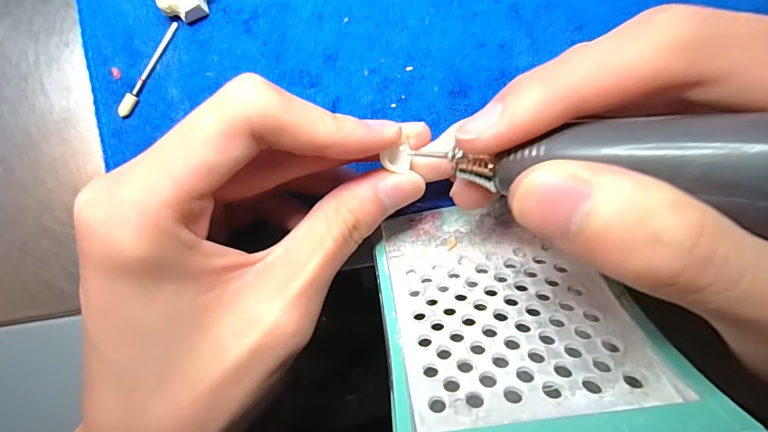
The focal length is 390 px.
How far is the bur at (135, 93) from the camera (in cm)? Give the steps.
Edges: (177, 20), (120, 117)
Physical size: about 5.0 cm
Size in pixels = sqrt((177 - 120)^2 + (117 - 20)^2) = 113 px
Distance from the camera = focal length * physical size / size in pixels = 390 * 5.0 / 113 = 17.3 cm
